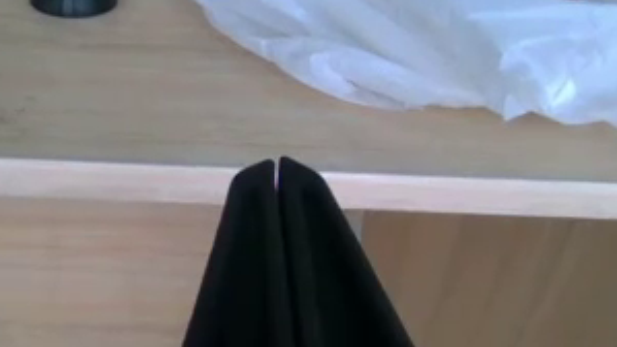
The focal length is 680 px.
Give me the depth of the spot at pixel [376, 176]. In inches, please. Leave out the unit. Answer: 10.6
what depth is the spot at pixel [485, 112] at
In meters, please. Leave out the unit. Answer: 0.326
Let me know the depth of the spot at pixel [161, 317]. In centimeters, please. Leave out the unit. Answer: 94.7
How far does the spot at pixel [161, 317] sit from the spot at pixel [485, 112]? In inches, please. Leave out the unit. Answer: 28.6
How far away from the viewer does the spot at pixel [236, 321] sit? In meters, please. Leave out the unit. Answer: 0.077
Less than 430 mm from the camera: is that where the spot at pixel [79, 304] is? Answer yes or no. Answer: no
